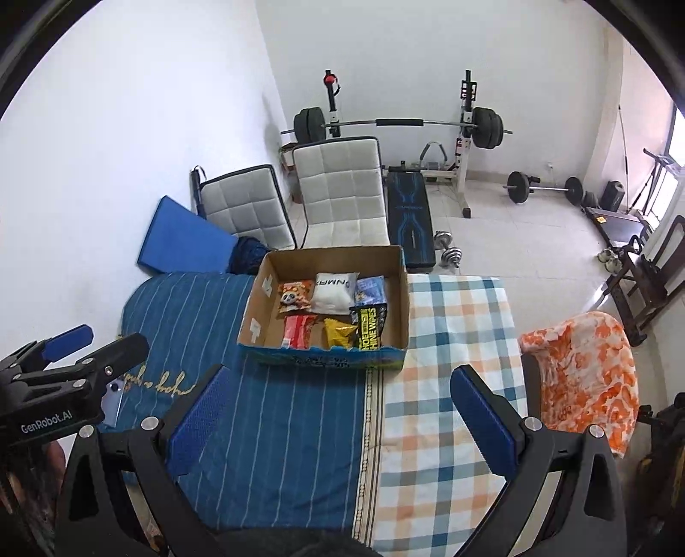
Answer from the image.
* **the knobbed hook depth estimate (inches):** not in this picture
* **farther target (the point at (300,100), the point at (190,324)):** point at (300,100)
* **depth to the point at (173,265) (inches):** 34.7
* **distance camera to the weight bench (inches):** 67.0
